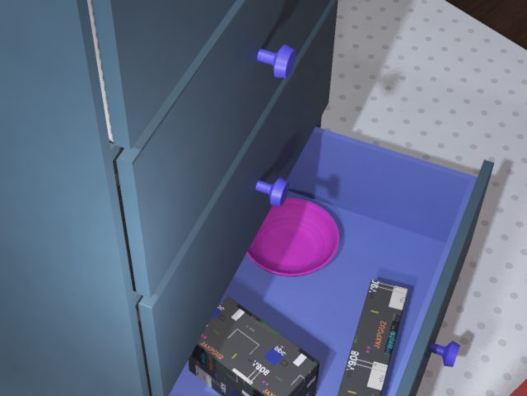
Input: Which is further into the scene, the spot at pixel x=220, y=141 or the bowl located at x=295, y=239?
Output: bowl located at x=295, y=239
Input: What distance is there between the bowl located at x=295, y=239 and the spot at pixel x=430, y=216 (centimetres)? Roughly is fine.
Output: 17
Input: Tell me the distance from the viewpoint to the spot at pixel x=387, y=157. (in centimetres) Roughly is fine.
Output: 112
